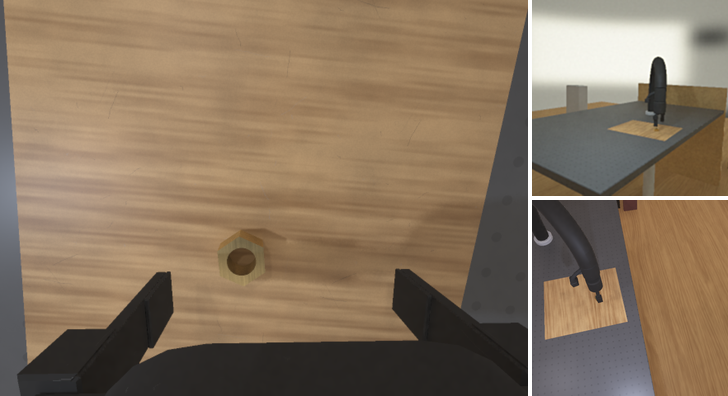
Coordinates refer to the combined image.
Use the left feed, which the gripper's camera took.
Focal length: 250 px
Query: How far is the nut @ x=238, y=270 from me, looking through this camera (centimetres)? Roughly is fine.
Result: 15 cm
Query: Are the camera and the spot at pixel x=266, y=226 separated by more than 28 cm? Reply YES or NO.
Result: NO
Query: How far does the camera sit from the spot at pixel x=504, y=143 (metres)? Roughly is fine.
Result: 0.15 m
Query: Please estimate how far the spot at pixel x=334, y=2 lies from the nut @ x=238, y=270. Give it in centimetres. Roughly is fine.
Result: 16 cm
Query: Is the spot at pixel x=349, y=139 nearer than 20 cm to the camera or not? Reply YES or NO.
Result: YES
